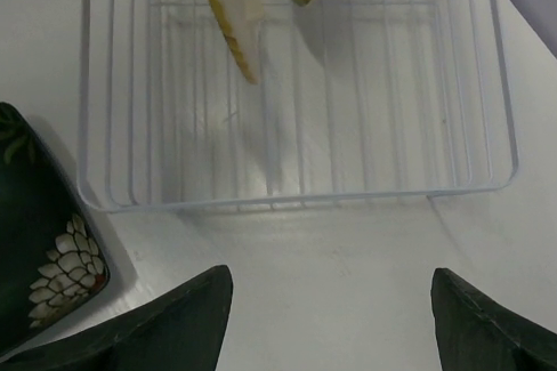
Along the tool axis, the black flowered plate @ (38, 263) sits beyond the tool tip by 13 cm.
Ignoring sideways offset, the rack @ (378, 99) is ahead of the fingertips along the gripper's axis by 29 cm.
